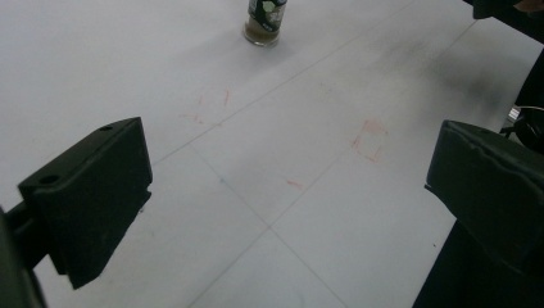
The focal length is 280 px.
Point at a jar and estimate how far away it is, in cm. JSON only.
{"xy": [264, 22], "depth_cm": 28.4}
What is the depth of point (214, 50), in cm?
28.9
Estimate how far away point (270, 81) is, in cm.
28.1
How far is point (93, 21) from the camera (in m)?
0.274
